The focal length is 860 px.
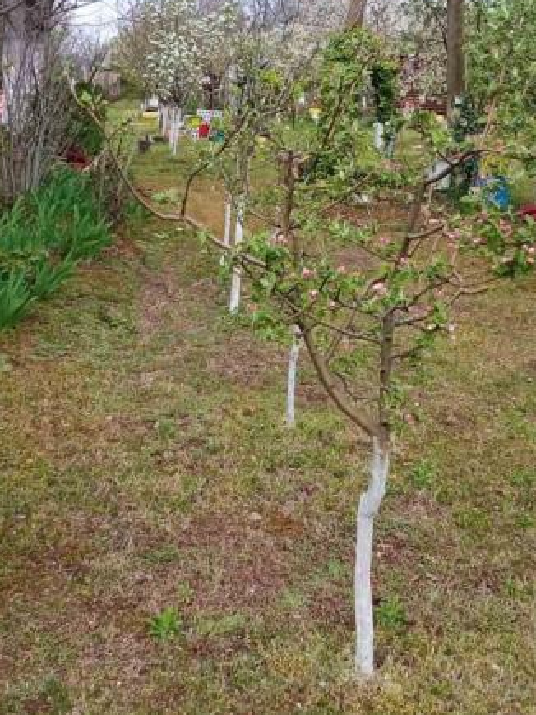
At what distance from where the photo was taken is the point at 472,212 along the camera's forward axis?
8.87 ft

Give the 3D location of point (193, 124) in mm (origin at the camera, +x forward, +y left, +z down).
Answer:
(3241, 289, -901)

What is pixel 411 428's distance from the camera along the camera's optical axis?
17.6ft

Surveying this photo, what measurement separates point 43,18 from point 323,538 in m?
8.12

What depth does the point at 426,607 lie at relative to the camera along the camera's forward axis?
352 cm

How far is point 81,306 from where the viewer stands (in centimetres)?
723

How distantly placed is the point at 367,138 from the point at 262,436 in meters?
2.28

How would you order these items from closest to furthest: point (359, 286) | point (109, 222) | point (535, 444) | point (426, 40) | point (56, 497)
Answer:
point (359, 286) < point (56, 497) < point (535, 444) < point (109, 222) < point (426, 40)

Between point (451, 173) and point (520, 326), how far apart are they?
17.4 ft

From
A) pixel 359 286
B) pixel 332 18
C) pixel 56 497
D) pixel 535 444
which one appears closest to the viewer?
pixel 359 286

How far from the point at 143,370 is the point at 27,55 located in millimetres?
4654

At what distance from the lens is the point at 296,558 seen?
379 cm

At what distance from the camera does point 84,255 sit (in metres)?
8.23

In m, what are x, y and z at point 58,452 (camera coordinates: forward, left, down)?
(4.51, 1.12, 0.50)

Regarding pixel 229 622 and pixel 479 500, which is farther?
pixel 479 500

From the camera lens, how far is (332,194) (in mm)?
3331

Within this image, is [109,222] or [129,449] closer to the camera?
[129,449]

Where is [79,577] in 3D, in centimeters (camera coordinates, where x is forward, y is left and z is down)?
(347, 77, 89)

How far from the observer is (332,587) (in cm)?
360

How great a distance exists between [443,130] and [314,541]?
6.75 feet

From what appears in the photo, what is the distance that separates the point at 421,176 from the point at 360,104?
726 millimetres

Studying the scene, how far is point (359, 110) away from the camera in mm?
3434

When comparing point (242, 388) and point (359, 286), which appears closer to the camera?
point (359, 286)
